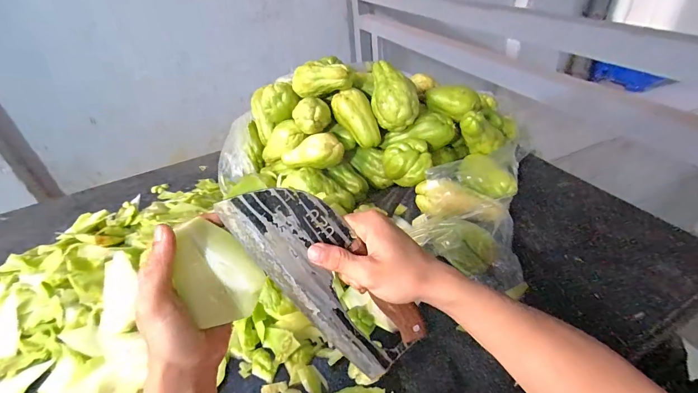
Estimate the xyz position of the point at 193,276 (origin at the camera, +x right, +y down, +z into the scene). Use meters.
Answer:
(-0.125, 0.064, 0.266)

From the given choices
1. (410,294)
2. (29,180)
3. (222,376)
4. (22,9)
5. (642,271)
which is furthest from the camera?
(29,180)

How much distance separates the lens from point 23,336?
0.410m

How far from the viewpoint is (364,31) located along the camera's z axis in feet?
4.477

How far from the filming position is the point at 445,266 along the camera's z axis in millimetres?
296

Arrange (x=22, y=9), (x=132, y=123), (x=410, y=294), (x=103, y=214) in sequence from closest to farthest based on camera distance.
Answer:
(x=410, y=294) → (x=103, y=214) → (x=22, y=9) → (x=132, y=123)

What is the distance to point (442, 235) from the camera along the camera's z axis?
1.478ft

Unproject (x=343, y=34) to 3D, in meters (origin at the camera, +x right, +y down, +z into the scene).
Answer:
(-0.024, -0.718, 1.467)

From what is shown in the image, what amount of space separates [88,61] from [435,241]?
1.451m

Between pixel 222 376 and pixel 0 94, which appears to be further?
pixel 0 94

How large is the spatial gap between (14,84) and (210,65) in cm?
63.7

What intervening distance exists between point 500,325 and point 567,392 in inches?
2.95

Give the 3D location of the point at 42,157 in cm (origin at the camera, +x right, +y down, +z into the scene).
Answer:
(-112.7, -14.3, 121.6)

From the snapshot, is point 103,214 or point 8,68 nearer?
point 103,214

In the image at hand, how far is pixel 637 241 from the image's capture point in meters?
0.477

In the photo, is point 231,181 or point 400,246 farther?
point 231,181

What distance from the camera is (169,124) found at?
146.1 centimetres

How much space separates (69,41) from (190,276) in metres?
1.402

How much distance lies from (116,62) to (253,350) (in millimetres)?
1373

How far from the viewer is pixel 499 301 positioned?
0.294 m

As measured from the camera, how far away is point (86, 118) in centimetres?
128.5

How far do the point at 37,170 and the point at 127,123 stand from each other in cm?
34.7

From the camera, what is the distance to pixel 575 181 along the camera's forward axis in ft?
1.850
